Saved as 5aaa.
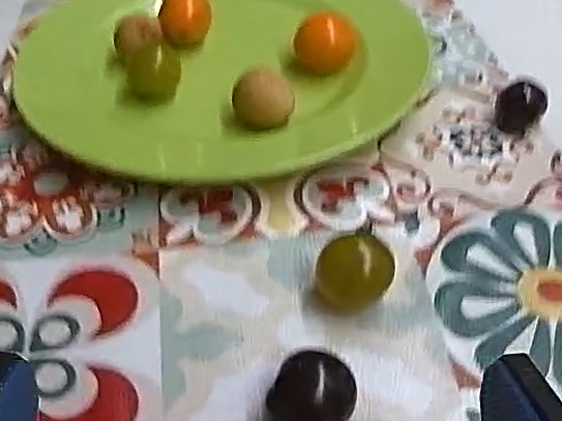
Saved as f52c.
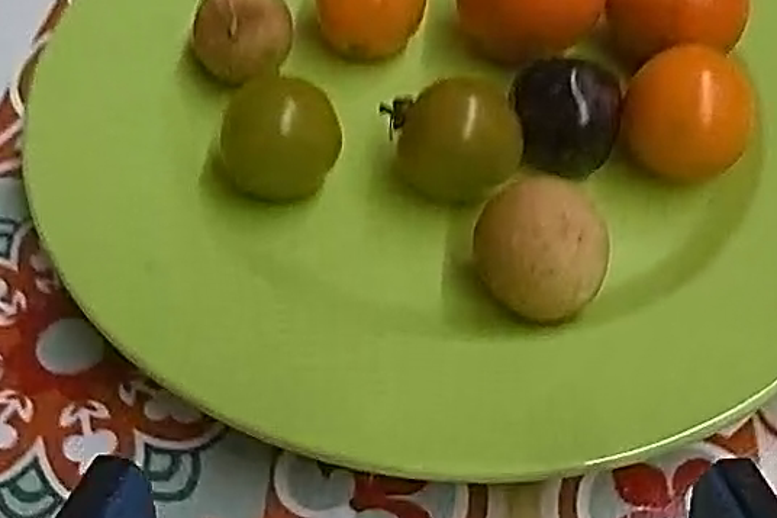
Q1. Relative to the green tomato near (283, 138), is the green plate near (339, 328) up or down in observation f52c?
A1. Down

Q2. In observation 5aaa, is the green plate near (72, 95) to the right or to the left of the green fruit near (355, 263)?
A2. Left

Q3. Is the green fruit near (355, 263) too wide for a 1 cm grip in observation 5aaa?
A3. Yes

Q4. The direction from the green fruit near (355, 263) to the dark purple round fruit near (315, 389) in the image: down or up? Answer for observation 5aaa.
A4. Down

